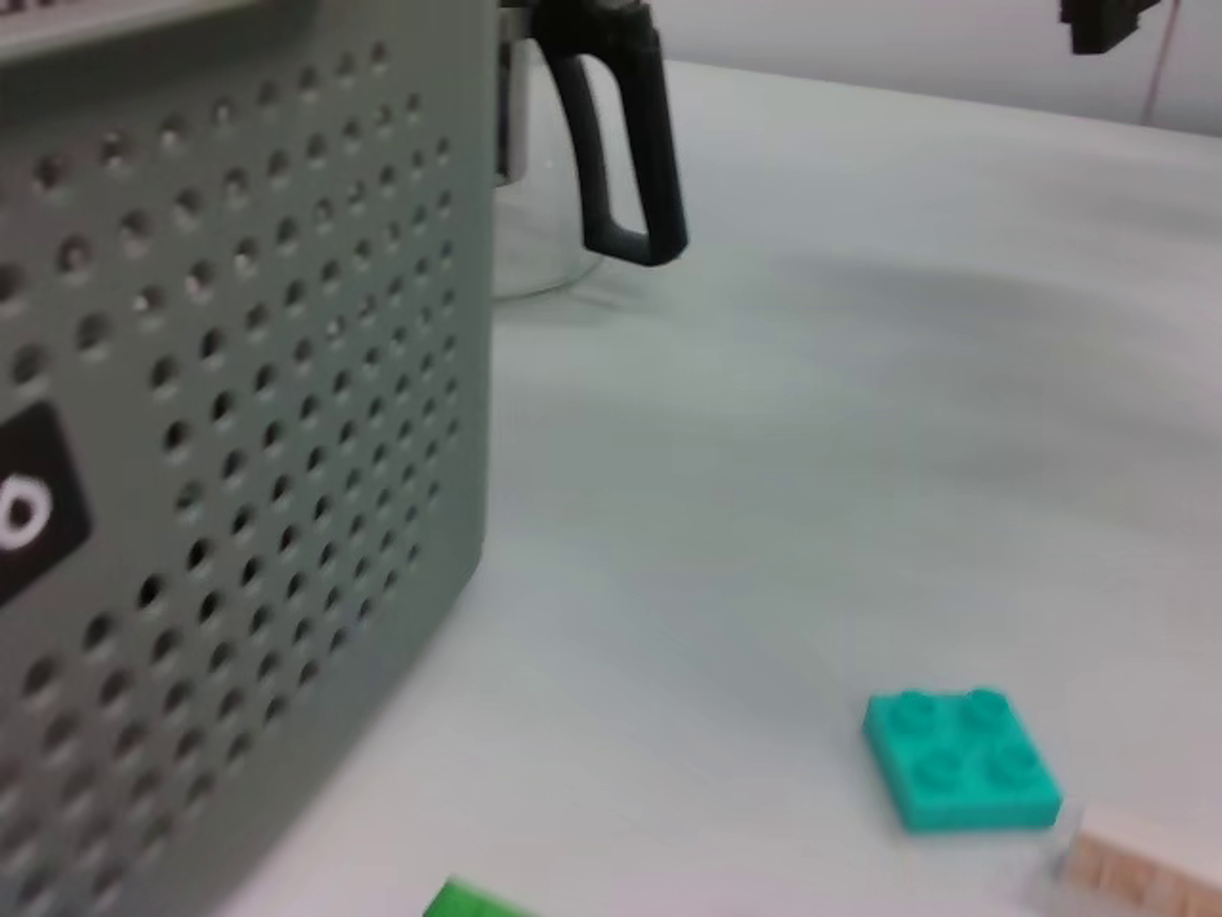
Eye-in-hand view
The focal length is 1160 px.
Can I get the width of the green block located at (961, 765)? Answer: The span of the green block located at (961, 765) from edge to edge is 3.3 cm.
farther from camera: the grey perforated storage bin or the green block located at (961, 765)? Answer: Between the grey perforated storage bin and the green block located at (961, 765), the object deeper in the scene is the green block.
distance camera the black handle Answer: The black handle appears at a camera distance of 40.1 cm.
